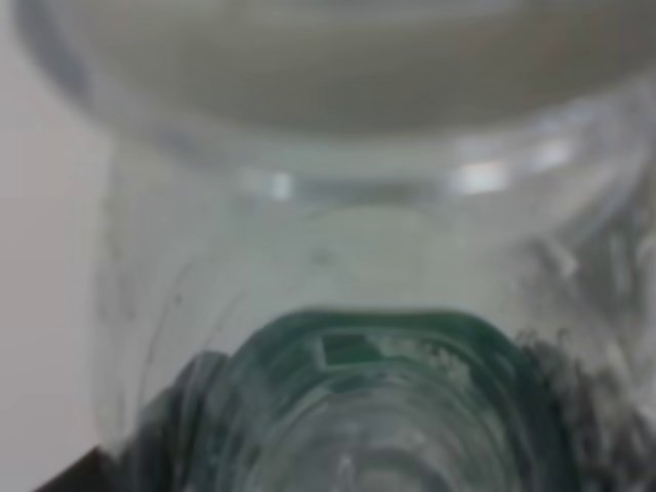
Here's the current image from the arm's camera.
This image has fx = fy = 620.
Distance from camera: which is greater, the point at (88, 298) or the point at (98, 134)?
the point at (98, 134)
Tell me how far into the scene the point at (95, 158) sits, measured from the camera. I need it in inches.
9.5 inches
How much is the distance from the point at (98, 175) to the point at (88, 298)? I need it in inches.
2.2 inches
